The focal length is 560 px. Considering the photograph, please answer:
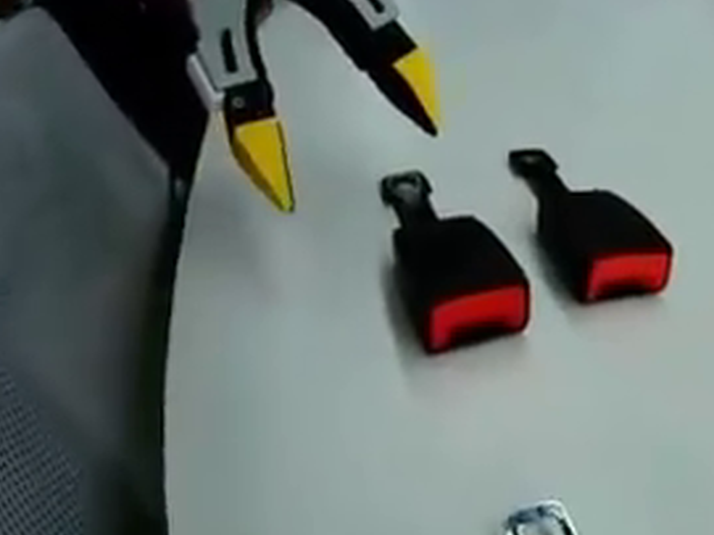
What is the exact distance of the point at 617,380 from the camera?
0.226 metres

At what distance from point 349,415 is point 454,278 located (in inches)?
2.94

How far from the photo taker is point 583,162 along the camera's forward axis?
1.244 ft

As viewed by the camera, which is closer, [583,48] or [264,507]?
[264,507]

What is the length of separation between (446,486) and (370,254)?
0.151 m

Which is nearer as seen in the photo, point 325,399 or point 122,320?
point 325,399

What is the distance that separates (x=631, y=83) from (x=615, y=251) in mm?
350

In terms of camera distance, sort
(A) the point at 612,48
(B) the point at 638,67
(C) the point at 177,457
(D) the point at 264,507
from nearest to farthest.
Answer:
(D) the point at 264,507 < (C) the point at 177,457 < (B) the point at 638,67 < (A) the point at 612,48

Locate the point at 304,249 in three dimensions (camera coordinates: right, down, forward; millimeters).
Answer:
(-32, -12, 334)

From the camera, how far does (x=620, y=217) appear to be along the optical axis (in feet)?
0.890

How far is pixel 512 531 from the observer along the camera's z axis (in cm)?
18.0

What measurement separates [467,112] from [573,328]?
0.263 m

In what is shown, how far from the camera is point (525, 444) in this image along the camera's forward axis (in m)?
0.210

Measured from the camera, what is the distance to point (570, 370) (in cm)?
23.5

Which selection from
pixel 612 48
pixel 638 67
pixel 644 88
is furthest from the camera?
pixel 612 48

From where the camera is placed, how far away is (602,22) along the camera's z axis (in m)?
0.716

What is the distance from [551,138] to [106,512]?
1.252 feet

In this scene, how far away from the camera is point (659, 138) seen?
1.338 feet

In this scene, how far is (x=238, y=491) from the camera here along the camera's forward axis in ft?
0.711

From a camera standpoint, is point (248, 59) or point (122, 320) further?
point (122, 320)

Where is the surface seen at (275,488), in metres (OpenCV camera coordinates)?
(-0.037, 0.085, 0.215)

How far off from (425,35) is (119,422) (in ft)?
1.862

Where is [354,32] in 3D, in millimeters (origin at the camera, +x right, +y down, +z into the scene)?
(-11, -127, 289)
